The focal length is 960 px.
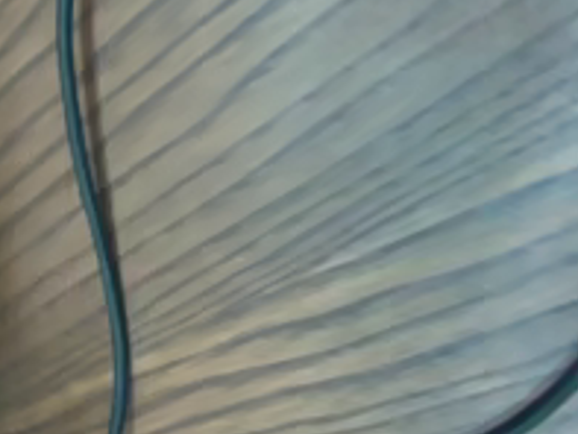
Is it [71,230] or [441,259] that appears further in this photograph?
[71,230]

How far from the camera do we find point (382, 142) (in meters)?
0.229

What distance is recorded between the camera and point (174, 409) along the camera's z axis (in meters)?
0.278

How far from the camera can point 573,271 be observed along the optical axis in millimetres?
224

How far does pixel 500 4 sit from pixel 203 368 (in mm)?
124

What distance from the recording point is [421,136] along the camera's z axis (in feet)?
0.738

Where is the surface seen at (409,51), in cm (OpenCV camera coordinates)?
(2.5, -3.7, 21.9)

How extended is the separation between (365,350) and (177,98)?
3.13 inches

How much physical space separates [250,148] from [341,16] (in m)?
0.040

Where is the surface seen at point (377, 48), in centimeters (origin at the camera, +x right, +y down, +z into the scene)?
(1.9, -3.8, 22.1)

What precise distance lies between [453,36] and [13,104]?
4.76 inches

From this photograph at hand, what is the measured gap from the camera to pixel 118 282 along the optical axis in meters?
0.269

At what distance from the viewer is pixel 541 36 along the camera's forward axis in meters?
0.210

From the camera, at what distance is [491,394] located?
24.1 cm

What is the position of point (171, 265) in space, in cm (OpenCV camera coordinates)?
(-3.3, 1.3, 26.1)

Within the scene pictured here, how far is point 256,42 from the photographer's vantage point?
0.231 m

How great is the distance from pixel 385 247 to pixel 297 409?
0.055 metres

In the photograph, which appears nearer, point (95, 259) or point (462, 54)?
point (462, 54)

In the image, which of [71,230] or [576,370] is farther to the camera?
[71,230]

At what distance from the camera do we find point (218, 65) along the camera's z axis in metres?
0.236

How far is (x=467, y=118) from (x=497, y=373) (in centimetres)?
6.2
